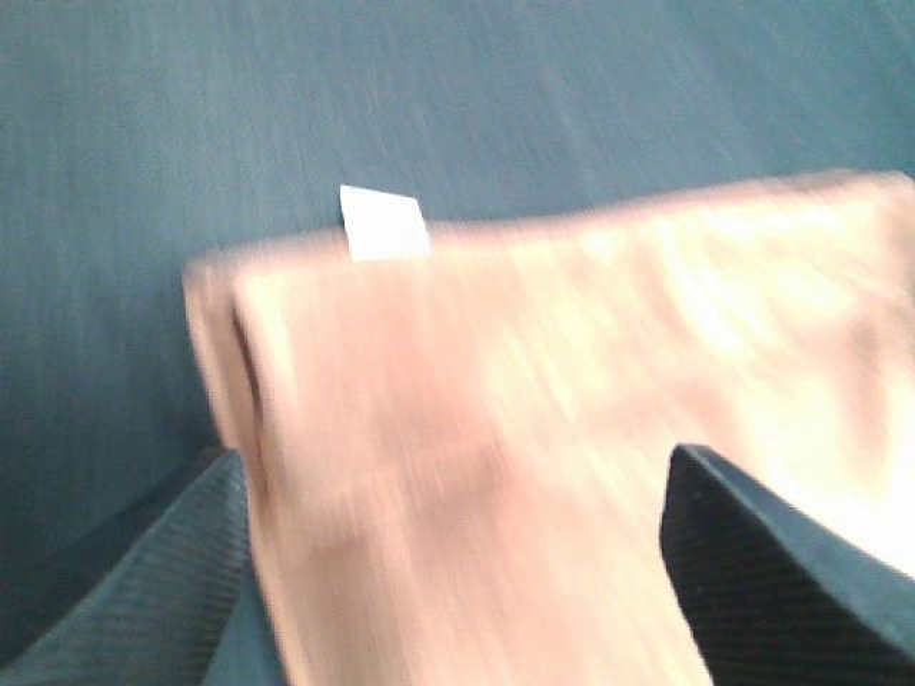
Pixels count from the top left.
Q1. Along the tool's pointing axis, how far past the tip is the towel @ (572, 402) (cm)? No need to be exact.
A1. 9 centimeters

Q2. For alignment with the towel @ (572, 402), what lateral step should the arm take (cm)? No need to be exact.
A2. 4 centimeters right

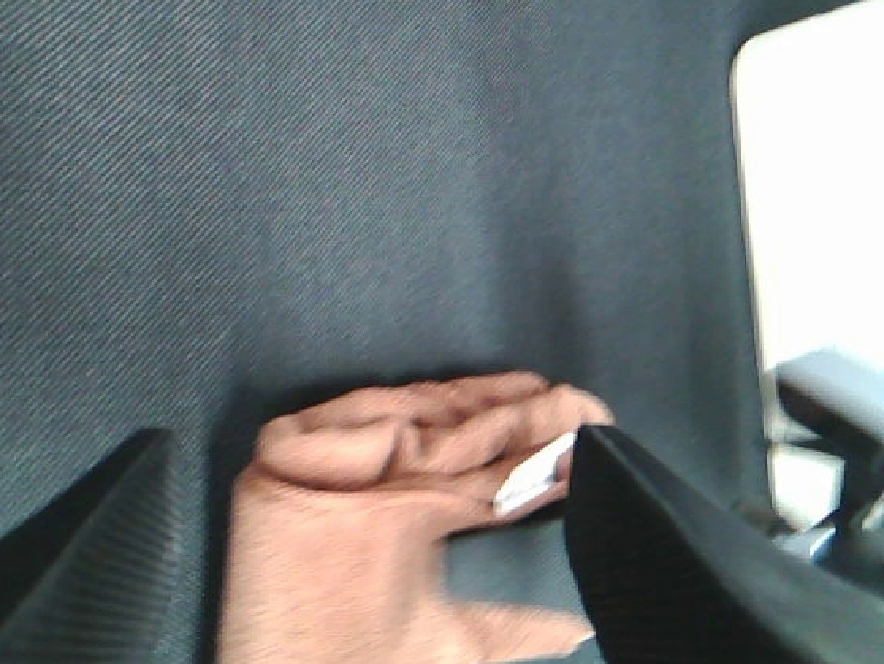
Q3. Along the tool's pointing axis, how far past the tip is the towel @ (346, 580) (cm)? No need to be exact.
A3. 7 centimeters

